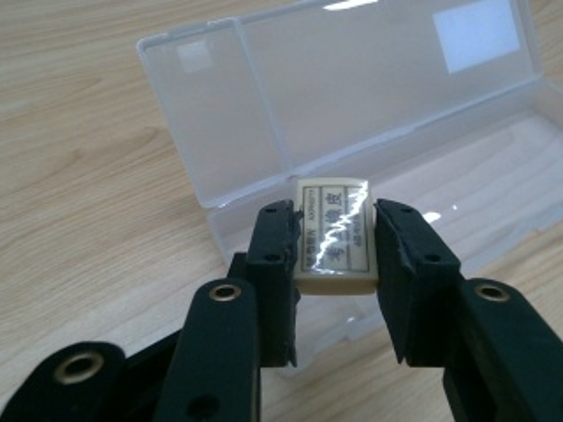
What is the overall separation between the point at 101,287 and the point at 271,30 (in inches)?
5.16

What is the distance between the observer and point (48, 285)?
16.4 cm

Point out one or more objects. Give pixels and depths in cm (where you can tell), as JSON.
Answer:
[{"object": "white blank label", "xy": [477, 32], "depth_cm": 20.1}, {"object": "eraser", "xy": [335, 234], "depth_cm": 9.8}, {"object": "clear plastic case", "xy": [382, 113]}]

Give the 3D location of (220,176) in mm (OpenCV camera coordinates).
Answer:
(-25, -14, 163)

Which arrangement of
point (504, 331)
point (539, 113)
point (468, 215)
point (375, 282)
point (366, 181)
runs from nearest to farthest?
point (504, 331) → point (375, 282) → point (366, 181) → point (468, 215) → point (539, 113)

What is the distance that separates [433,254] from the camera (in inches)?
2.97

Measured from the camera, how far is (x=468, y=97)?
0.20 metres

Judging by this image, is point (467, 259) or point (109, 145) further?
point (109, 145)

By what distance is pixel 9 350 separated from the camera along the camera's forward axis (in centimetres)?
14.9

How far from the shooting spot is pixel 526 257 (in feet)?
0.55

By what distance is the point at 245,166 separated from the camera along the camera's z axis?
0.546 ft

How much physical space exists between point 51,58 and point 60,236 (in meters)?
0.15

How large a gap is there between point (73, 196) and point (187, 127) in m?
0.08

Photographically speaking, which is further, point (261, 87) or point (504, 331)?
point (261, 87)

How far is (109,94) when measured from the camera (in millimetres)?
240

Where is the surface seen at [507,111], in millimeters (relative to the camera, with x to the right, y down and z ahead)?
(135, -60, 222)

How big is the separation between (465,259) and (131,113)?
0.652 ft

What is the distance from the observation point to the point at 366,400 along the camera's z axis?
0.446 ft
